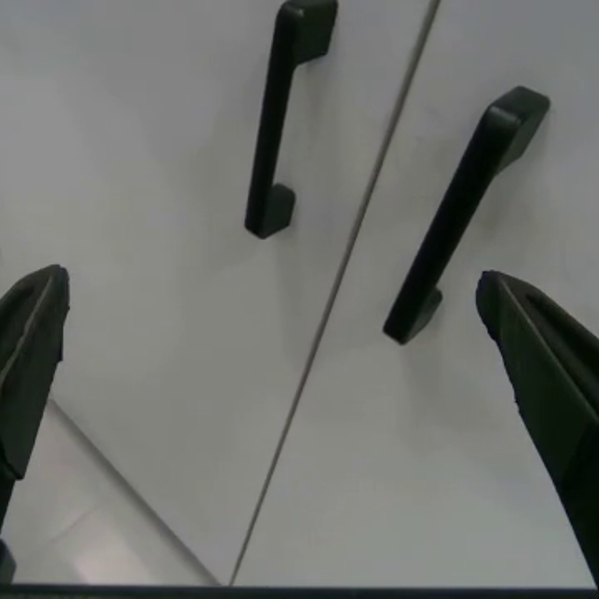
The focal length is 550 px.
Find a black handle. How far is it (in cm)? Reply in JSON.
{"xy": [511, 118], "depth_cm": 15.8}
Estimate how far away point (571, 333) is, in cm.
9.9
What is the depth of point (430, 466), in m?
0.279
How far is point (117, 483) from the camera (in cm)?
78.0
